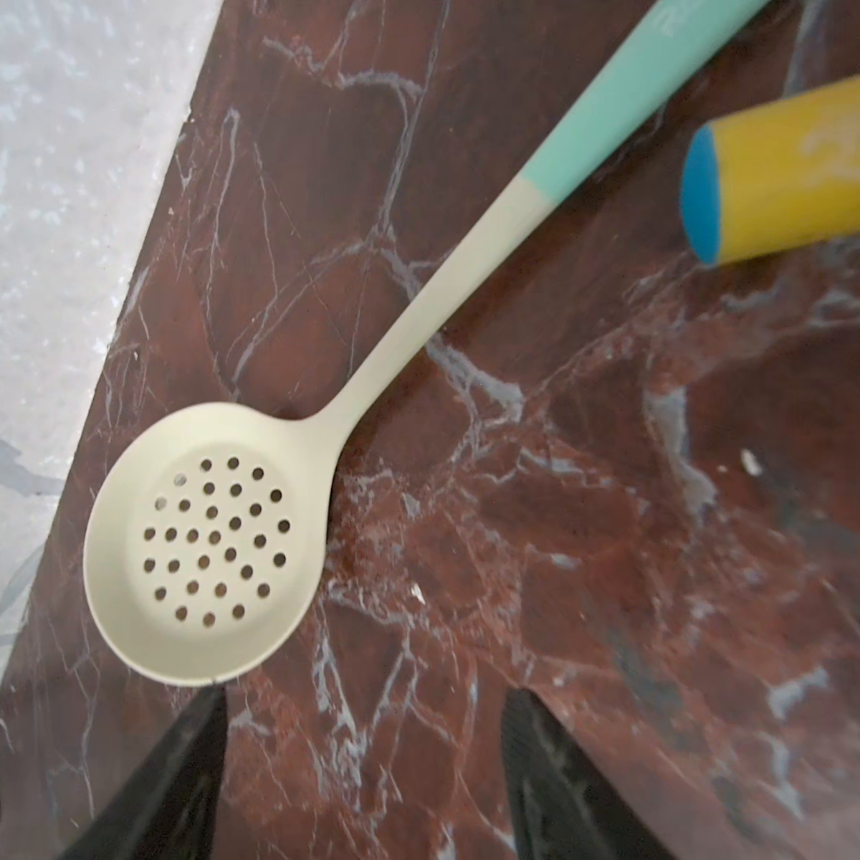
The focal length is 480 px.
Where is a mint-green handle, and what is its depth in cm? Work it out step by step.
Pixel: (683, 31)
Edge pixels: (612, 56), (661, 105)
Span in the image = √((661 − 612)² + (105 − 56)²) = 69 px
Real span ≈ 1.7 cm
Distance from the camera = focal length × real span ÷ span in the image = 480 × 1.7 ÷ 69 = 11.8 cm
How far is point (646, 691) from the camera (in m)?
0.128
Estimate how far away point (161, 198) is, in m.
0.269
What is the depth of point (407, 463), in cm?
17.4
